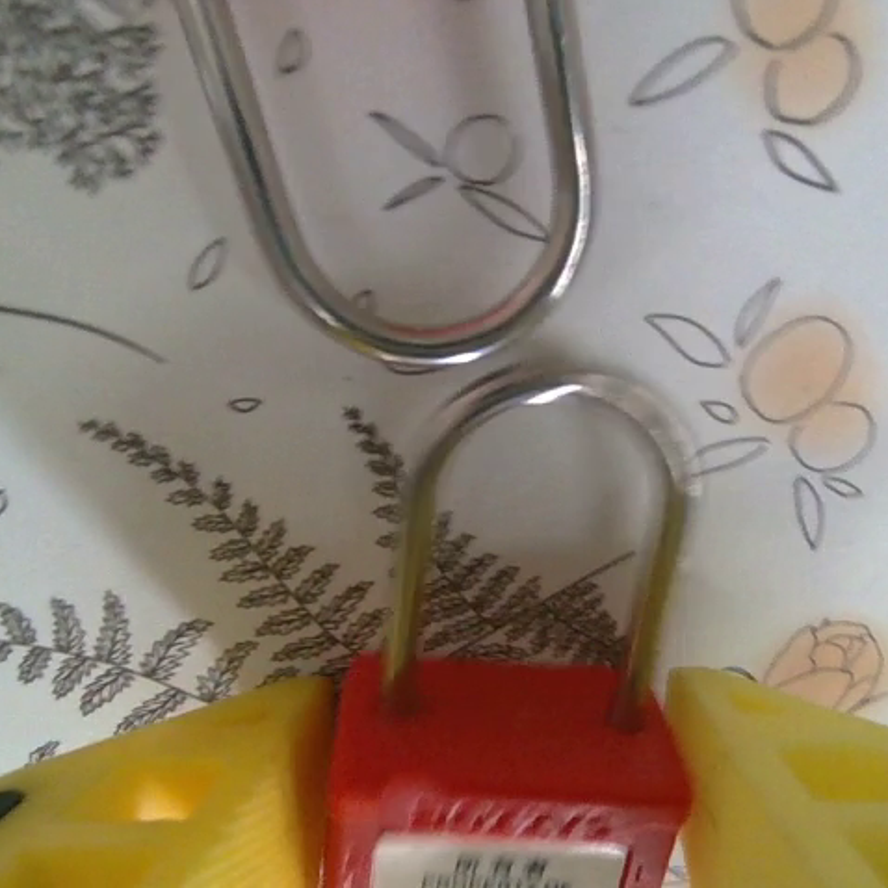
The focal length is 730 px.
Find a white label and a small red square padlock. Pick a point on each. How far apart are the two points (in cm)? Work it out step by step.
White label: at (405, 861), depth ≈ 7.6 cm
Small red square padlock: at (485, 775), depth ≈ 7.7 cm
Offset across the image ≈ 1.2 cm
Depth offset = 7.7 - 7.6 = 0.1 cm
Straight-line distance = sqrt(offset across the image^2 + depth offset^2) = sqrt(1.2^2 + 0.1^2) = 1.2 cm
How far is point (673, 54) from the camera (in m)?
0.068
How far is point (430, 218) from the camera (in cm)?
7.2
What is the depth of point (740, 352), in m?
0.080
